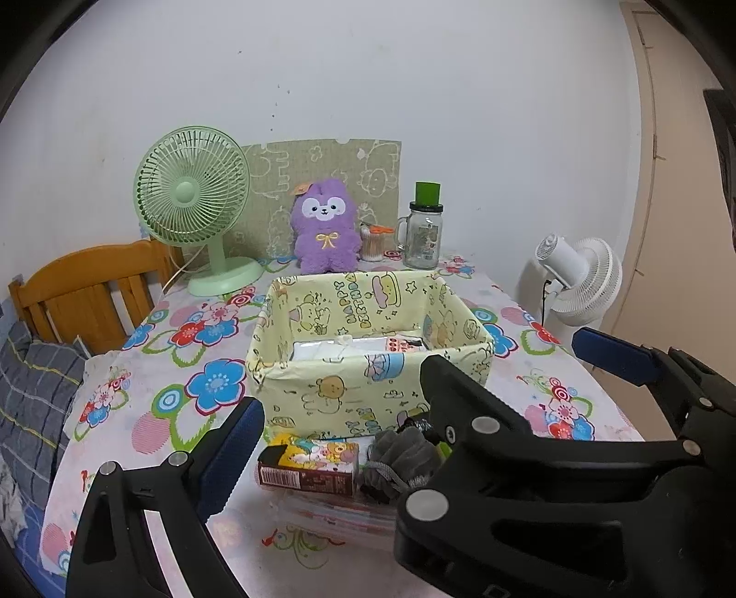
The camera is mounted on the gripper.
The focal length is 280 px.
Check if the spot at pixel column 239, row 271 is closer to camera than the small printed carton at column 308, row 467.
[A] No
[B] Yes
[A]
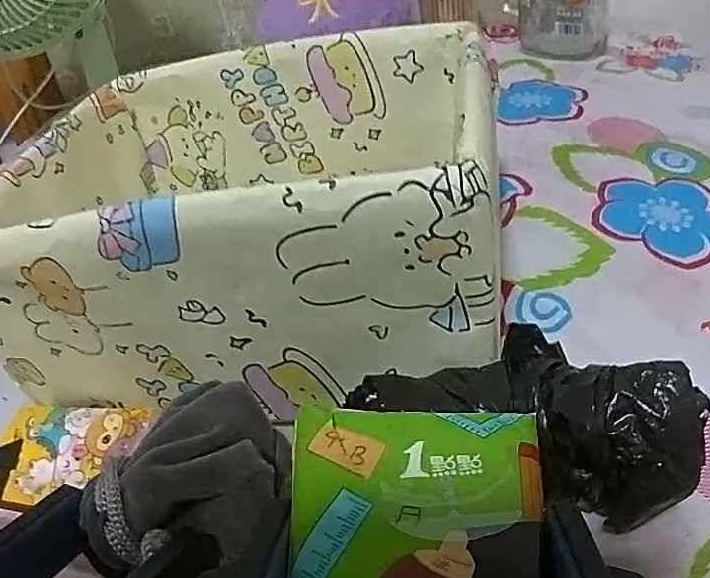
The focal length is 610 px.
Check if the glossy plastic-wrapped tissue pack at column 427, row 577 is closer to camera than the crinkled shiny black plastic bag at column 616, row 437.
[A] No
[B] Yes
[B]
